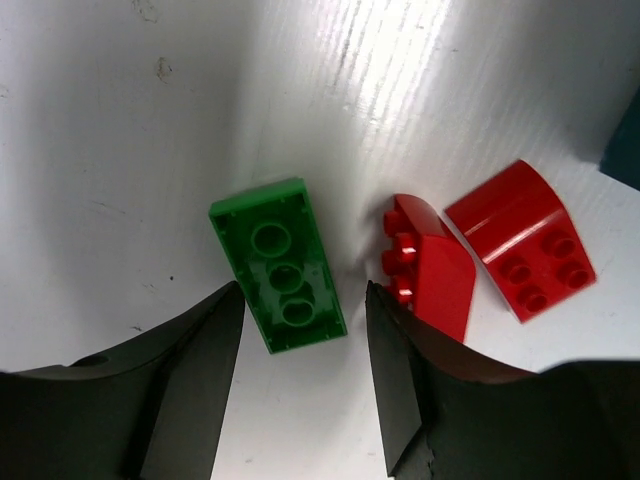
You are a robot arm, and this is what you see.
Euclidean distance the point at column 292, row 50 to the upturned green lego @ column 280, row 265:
66 millimeters.
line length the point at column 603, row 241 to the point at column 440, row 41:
106 millimeters.
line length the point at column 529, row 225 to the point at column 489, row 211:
13 millimeters.
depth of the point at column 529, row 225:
129 millimeters.
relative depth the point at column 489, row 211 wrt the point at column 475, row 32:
20 millimeters.
